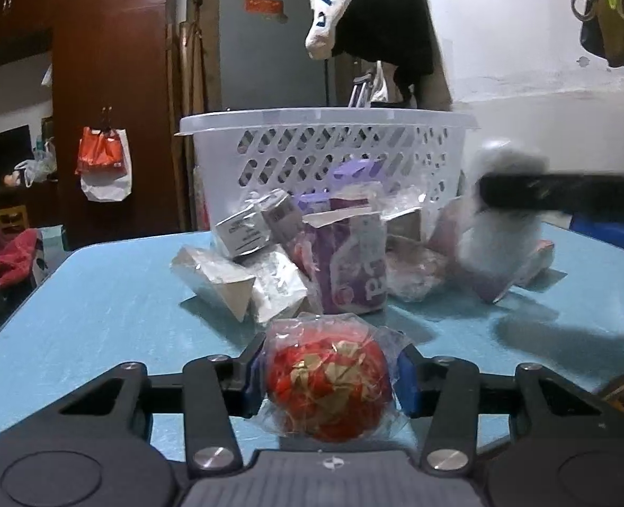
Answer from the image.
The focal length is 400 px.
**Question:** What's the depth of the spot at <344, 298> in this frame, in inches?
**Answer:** 9.0

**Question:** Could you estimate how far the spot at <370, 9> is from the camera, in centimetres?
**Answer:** 117.7

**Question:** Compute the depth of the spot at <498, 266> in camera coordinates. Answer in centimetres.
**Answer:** 18.8

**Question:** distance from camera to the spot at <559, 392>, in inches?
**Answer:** 3.1

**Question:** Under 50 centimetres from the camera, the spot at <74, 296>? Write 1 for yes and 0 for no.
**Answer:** 1

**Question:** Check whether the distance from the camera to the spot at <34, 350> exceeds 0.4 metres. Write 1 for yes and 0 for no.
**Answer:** 0

